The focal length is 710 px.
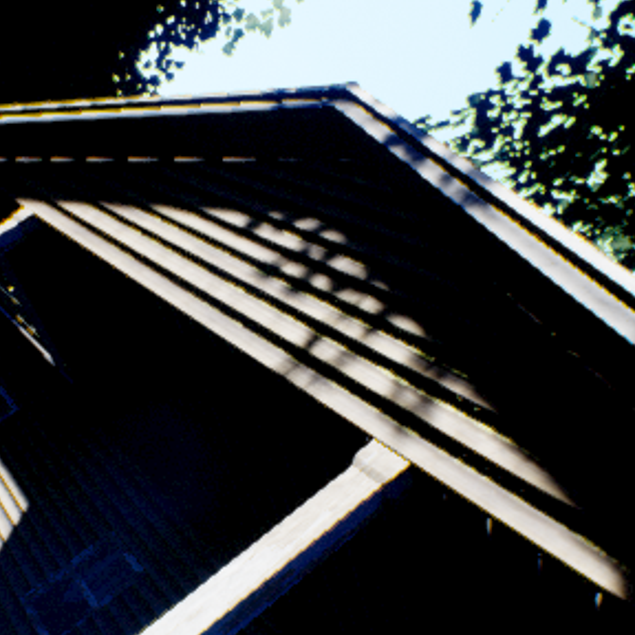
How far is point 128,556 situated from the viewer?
9400 millimetres

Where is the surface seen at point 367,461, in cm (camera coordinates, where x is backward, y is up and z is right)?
(-353, -72, 23)

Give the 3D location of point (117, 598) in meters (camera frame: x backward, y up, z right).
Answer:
(-8.89, -3.77, -2.66)

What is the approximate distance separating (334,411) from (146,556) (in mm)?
6631

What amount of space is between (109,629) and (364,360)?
255 inches

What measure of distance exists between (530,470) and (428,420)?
556 millimetres

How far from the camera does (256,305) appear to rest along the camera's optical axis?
4813 millimetres

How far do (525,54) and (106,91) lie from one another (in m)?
28.5

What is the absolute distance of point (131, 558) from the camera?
9.35m

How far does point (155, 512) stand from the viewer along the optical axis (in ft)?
32.7

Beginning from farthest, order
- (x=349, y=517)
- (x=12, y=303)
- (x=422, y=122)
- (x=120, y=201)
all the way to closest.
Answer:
(x=12, y=303) > (x=422, y=122) > (x=120, y=201) > (x=349, y=517)

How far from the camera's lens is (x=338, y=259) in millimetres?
5058

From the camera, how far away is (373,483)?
345cm

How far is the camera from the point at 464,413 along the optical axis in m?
3.71

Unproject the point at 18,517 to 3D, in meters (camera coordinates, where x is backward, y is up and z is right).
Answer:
(-10.35, -3.16, -4.70)

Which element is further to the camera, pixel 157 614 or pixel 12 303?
pixel 12 303

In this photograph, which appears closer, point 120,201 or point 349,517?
point 349,517

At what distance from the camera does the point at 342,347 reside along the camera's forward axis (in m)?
4.29

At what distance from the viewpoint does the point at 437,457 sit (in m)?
3.51

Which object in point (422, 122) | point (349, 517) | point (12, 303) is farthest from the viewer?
point (12, 303)

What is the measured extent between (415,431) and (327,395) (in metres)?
0.56

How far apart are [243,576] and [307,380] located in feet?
4.27
